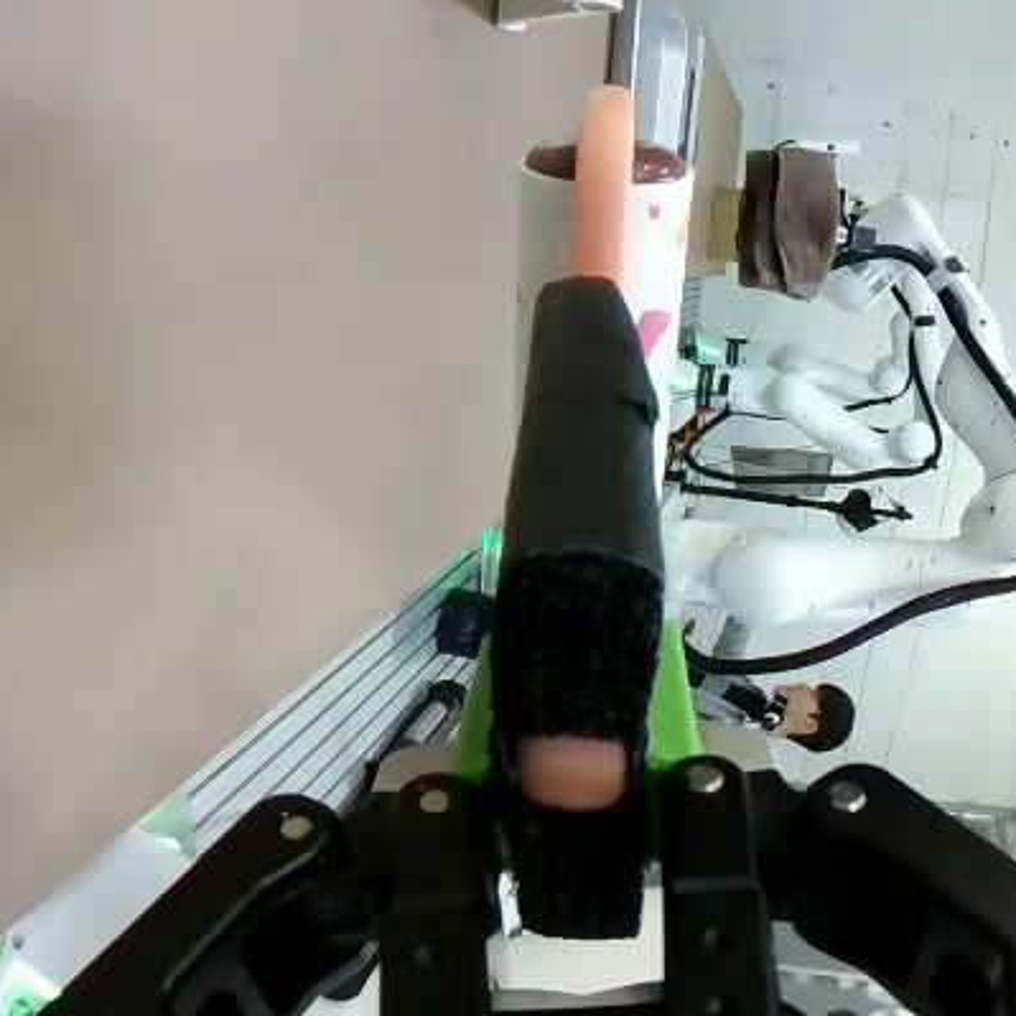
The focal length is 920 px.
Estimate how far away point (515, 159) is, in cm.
61.3
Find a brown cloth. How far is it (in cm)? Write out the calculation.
Pixel: (793, 189)
Edges: (780, 292), (798, 148)
Span in pixels = sqrt((798 - 780)**2 + (292 - 148)**2) = 145 px
Real span ~ 15.0 cm
Depth = focal length * real span / span in pixels = 920 * 15.0 / 145 = 95.2 cm
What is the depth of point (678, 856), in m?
0.093
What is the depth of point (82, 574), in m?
0.268
